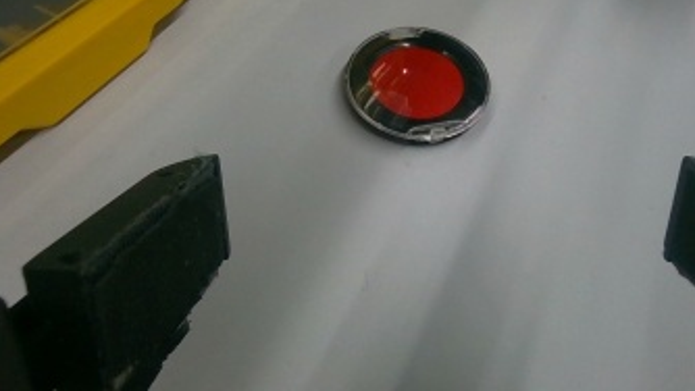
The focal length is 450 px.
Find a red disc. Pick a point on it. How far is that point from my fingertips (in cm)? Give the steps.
Where the fingertips would meet: at (444, 171), depth ≈ 11.4 cm
Red disc: at (417, 80), depth ≈ 19.8 cm
Forward = object depth - fingertip depth = 19.8 - 11.4 = 8.4 cm
Right of the fingertips ≈ -0.5 cm
Down from the fingertips ≈ -3.4 cm
Straight-line distance = √(forward² + right² + down²) = √(8.4² + (-0.5)² + (-3.4)²) = 9.1 cm
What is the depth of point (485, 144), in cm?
19.3
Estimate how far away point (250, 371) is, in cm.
13.7
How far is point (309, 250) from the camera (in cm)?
16.0
